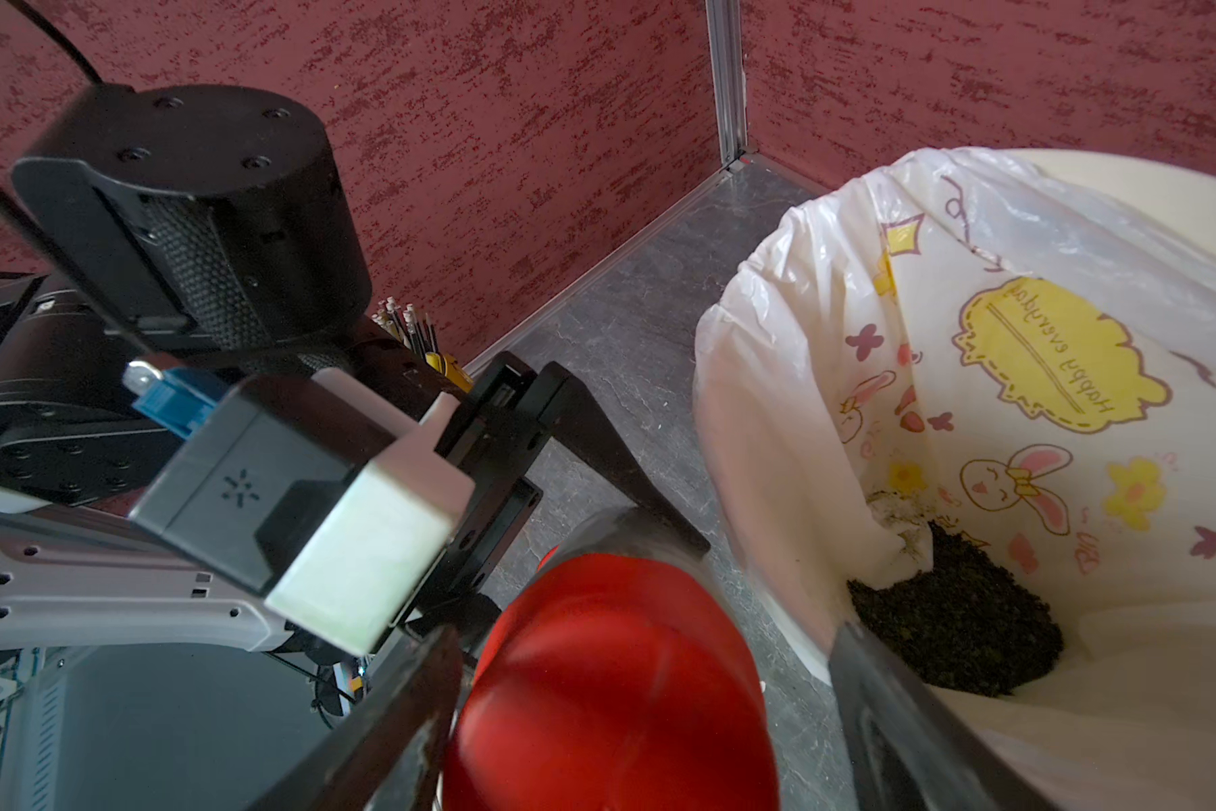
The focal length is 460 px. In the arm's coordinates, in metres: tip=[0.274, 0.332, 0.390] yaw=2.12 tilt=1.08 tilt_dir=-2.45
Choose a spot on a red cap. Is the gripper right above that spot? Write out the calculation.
Red cap: at (615, 711)
Where the gripper would land: (749, 715)
Offset right in the image: about 0.000 m
Offset up in the image: about -0.009 m
Image right, in the arm's axes = (cos(yaw), sin(yaw)) = (cos(2.12), sin(2.12)) = (-0.522, 0.853)
Image up, in the arm's axes = (-sin(yaw), cos(yaw)) = (-0.853, -0.522)
Move = offset right * image right + offset up * image up = 0.000 * (-0.522, 0.853) + (-0.009) * (-0.853, -0.522) = (0.008, 0.005) m
Target = tip + move = (0.274, 0.332) + (0.008, 0.005) = (0.282, 0.337) m
Length of the move = sqrt(0.008^2 + 0.005^2) = 0.009 m
Lined up (within 0.02 m)? 0.009 < 0.02, so yes
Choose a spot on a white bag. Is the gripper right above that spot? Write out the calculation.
White bag: at (979, 359)
Where the gripper would land: (749, 715)
Offset right in the image: about 0.167 m
Offset up in the image: about 0.159 m
Image right, in the arm's axes = (cos(yaw), sin(yaw)) = (cos(2.12), sin(2.12)) = (-0.522, 0.853)
Image up, in the arm's axes = (-sin(yaw), cos(yaw)) = (-0.853, -0.522)
Move = offset right * image right + offset up * image up = 0.167 * (-0.522, 0.853) + 0.159 * (-0.853, -0.522) = (-0.223, 0.059) m
Target = tip + move = (0.274, 0.332) + (-0.223, 0.059) = (0.051, 0.391) m
Length of the move = sqrt((-0.223)^2 + 0.059^2) = 0.231 m
Lined up (within 0.02 m)? 0.231 >= 0.02, so no
